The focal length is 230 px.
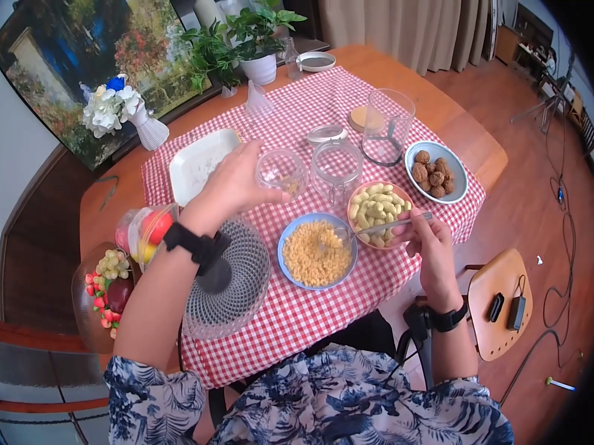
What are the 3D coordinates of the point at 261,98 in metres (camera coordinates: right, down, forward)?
(-0.101, -0.388, 0.634)

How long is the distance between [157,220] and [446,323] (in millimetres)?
545

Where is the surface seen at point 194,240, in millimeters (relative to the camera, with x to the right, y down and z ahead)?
(-112, 21, 234)

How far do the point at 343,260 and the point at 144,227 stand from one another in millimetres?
388

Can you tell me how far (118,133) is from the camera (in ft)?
1.986

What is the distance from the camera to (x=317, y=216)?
447 millimetres

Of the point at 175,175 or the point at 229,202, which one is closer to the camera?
the point at 229,202

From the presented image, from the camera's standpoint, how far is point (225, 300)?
1.287 ft

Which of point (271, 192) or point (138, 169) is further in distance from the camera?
point (138, 169)

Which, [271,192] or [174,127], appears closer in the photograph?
[271,192]

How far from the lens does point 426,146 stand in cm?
45.2

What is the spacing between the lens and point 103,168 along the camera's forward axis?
25.10 inches

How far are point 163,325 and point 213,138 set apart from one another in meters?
0.497

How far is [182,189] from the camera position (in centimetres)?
50.2

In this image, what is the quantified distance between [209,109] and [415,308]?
0.825 meters

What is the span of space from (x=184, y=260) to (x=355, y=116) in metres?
0.547

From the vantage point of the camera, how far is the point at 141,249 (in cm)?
37.0

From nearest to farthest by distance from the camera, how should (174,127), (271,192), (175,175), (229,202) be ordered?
1. (229,202)
2. (271,192)
3. (175,175)
4. (174,127)

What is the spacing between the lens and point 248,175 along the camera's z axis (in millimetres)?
289

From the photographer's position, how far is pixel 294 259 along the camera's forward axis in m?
0.411

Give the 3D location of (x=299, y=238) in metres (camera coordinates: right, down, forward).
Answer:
(0.004, 0.029, 0.427)

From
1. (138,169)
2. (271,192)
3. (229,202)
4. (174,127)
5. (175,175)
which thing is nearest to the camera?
(229,202)

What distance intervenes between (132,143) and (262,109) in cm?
50.6
